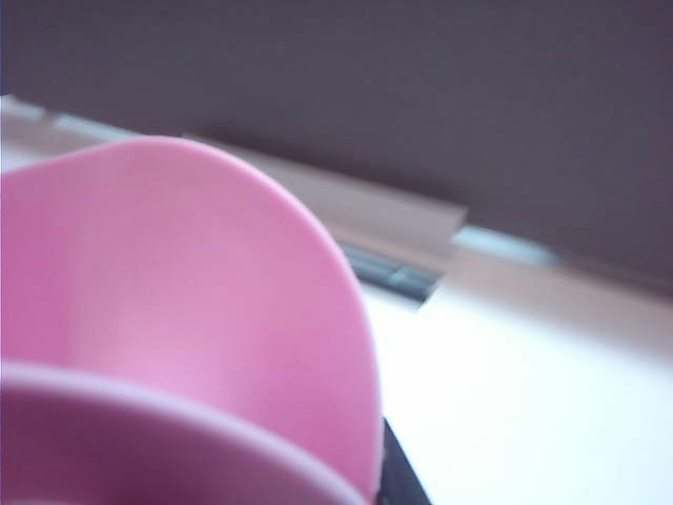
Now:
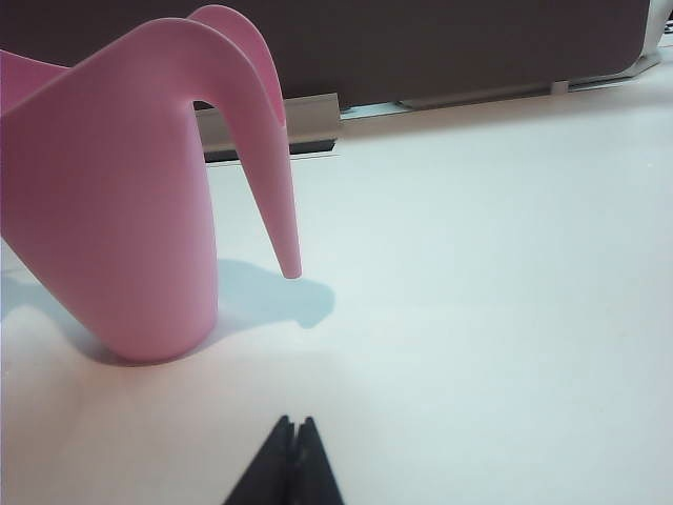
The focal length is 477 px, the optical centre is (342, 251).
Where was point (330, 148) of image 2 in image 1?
[425, 297]
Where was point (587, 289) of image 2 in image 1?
out of view
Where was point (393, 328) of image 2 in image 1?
out of view
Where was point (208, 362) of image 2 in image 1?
out of view
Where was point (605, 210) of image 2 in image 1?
out of view
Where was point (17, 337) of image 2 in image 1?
out of view
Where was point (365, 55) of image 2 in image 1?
[524, 175]
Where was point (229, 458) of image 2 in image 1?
out of view
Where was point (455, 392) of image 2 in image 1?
out of view
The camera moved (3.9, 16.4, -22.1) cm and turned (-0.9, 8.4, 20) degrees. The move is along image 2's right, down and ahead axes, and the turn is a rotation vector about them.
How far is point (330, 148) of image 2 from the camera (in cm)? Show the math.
In image 1: (425, 297)
Lens distortion: small
With the camera's turn undone = (425, 297) rotated by (0.9, -8.4, -20) degrees = (365, 270)
Disparity in y = 270 − 148 = 122 px
Pixels from centre = 270 − 251 = 19 px
Depth = (focal length × move down − pixels from centre × move ahead) / disparity = (477 × 16.4 − 19 × (-22.1)) / 122 = (7822.8 − (-419.9)) / 122 = 8242.7 / 122 = 67.6 cm
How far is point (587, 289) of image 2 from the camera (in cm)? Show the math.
In image 1: out of view, so can't triangulate
Estimated depth ≈ 33.9 cm
